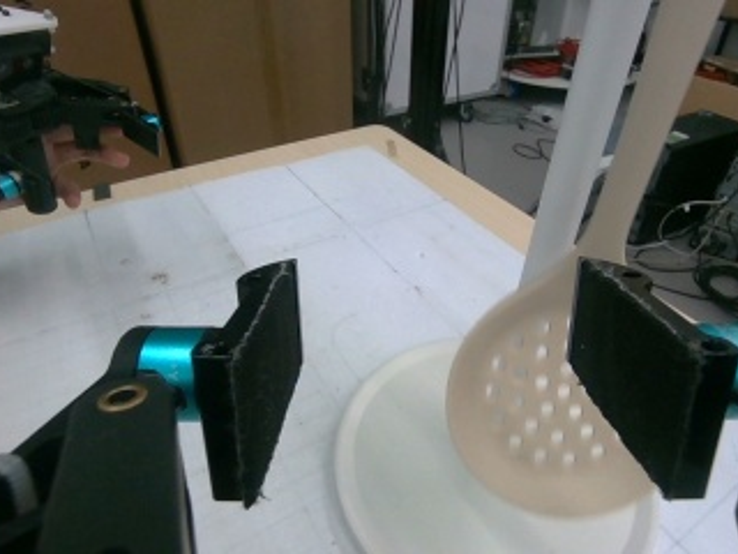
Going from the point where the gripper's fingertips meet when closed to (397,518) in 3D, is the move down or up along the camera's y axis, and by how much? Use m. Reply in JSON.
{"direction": "down", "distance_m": 0.136}

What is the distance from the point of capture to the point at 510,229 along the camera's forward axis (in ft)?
1.87

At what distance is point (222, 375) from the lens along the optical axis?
70 mm

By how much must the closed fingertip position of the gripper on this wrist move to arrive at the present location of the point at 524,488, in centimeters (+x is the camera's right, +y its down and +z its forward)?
(5.5, 8.5, 10.2)

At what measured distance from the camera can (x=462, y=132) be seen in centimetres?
249.2

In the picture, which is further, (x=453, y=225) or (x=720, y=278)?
(x=720, y=278)

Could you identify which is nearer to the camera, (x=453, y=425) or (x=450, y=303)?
(x=453, y=425)

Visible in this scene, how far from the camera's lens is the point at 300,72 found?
2.10 metres

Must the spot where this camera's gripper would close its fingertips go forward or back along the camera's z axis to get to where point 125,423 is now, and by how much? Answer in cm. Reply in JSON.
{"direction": "back", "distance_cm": 5.3}

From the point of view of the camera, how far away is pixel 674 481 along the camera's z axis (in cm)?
7.2

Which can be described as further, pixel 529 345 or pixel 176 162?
pixel 176 162

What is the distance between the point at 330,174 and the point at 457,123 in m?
2.06

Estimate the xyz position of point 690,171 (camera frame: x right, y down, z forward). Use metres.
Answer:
(1.017, -0.332, 1.541)

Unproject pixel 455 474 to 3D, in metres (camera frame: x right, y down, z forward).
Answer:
(0.055, 0.125, 0.316)

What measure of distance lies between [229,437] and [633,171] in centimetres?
14.6

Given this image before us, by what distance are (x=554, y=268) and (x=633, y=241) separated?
169.8 centimetres

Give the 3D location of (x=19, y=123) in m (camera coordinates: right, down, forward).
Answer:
(-0.247, -0.109, 0.360)

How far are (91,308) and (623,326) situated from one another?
484mm

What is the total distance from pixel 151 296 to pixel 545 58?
2.98m

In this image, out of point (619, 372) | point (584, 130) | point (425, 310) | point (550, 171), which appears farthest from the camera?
point (425, 310)

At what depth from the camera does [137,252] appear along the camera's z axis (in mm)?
536

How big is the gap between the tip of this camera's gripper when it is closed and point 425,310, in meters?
0.35

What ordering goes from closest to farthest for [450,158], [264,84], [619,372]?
[619,372] < [264,84] < [450,158]

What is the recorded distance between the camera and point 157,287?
489 mm

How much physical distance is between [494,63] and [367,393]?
2749 millimetres

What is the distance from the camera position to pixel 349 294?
477mm

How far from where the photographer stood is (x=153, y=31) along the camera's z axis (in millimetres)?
1751
